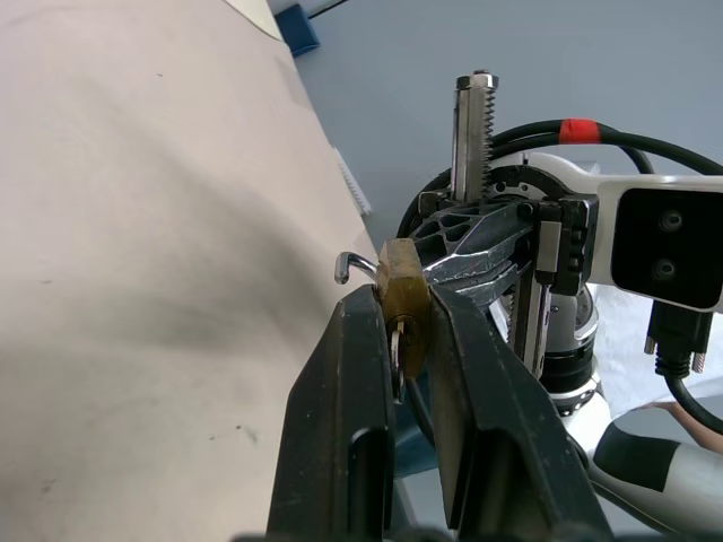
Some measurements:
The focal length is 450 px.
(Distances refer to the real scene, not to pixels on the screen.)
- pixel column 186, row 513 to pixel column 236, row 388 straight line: 6 centimetres
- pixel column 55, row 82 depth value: 16 centimetres
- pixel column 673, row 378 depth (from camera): 16 centimetres
